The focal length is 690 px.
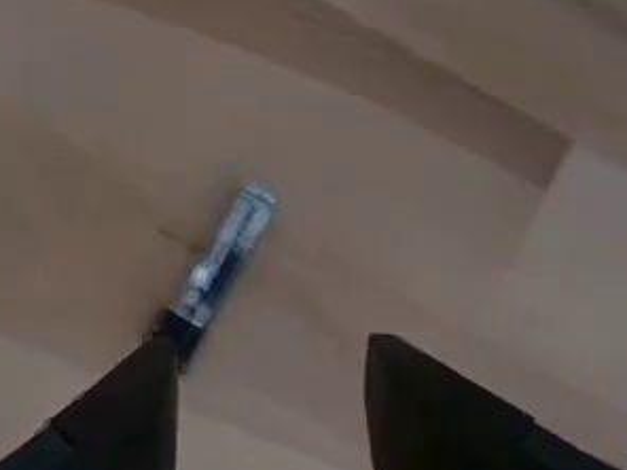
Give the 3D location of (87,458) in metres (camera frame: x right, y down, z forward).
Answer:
(-0.022, 0.022, 0.064)

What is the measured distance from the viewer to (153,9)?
136mm

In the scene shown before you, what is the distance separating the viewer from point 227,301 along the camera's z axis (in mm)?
151

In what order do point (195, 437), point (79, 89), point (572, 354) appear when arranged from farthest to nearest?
point (572, 354) → point (195, 437) → point (79, 89)

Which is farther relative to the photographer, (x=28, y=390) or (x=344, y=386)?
(x=344, y=386)

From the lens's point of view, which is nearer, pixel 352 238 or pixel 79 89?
pixel 79 89

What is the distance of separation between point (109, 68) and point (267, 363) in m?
0.073

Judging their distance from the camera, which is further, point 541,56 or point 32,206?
point 541,56

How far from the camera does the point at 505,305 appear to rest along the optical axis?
0.170 meters

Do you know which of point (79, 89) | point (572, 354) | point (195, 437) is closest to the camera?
point (79, 89)

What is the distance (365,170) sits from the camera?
155 millimetres

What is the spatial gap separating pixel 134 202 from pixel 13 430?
0.188 ft

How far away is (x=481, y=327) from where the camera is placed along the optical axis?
0.170 meters

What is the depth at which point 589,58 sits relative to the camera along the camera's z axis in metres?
0.165

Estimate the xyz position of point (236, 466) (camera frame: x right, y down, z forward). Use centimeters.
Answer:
(-1.8, 5.4, 15.9)

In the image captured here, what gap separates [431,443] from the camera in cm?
8.3

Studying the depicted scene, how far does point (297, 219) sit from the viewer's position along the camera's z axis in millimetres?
152

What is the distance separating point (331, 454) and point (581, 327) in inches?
2.62

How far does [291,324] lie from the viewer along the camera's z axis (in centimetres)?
15.6

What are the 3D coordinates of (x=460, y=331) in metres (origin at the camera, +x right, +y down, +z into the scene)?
(0.033, 0.022, 0.168)

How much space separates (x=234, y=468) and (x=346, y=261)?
0.179 ft

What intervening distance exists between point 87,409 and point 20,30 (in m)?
0.087

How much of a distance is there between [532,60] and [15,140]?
0.368ft
